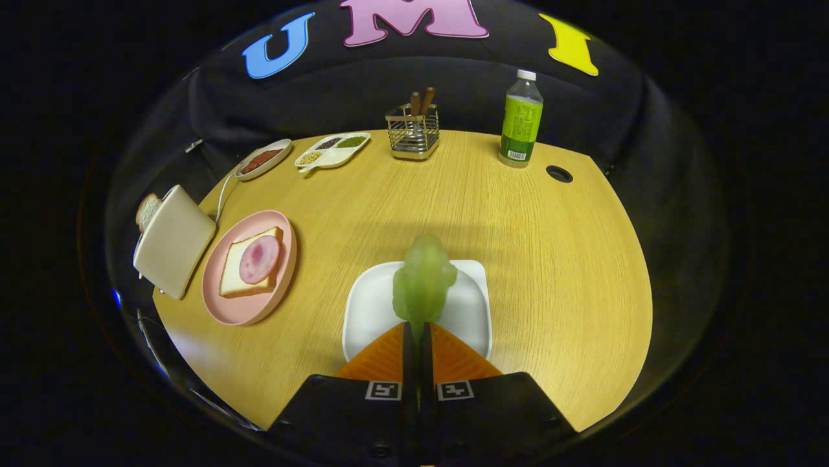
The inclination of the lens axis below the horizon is 53°.
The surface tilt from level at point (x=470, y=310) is 1°.
